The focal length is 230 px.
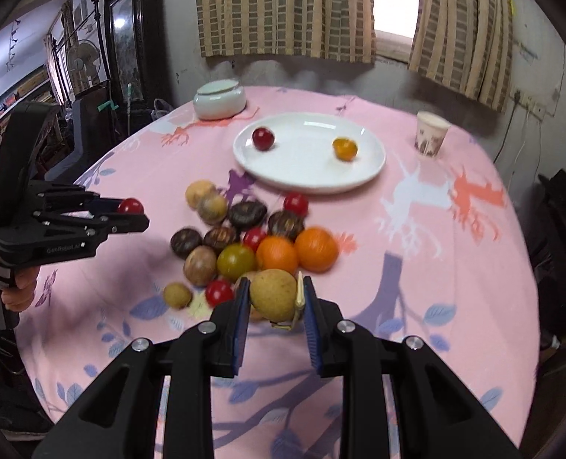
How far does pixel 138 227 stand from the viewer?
0.578 ft

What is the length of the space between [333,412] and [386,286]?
0.14 metres

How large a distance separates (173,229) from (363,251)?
0.24 metres

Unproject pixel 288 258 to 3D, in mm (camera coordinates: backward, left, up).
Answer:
(-213, -6, -27)

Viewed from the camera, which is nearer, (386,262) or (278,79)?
(386,262)

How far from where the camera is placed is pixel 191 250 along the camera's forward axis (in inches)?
9.53

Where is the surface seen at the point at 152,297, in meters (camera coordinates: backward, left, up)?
(-0.220, 0.147, -0.077)

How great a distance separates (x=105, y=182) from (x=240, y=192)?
11.95 inches

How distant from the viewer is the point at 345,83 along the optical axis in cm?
90.6

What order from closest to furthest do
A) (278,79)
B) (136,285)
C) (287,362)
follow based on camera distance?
(287,362), (136,285), (278,79)

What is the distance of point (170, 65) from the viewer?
114.9 cm

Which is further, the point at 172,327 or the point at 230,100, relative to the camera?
the point at 230,100

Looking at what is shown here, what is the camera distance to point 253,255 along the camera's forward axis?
0.23 m

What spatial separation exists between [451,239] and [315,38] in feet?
2.87

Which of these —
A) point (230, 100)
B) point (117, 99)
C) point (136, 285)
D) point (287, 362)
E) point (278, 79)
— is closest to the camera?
point (287, 362)

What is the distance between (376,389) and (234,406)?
0.17 metres

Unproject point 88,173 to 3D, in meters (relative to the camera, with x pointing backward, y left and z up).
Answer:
(-0.382, 0.458, 0.131)

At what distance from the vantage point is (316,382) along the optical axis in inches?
6.60

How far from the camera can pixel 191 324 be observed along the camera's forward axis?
7.96 inches

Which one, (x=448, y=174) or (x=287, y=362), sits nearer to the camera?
(x=287, y=362)

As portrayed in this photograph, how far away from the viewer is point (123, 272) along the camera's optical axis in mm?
237

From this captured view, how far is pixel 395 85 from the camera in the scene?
80.2 centimetres

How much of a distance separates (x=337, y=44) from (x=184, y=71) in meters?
1.04
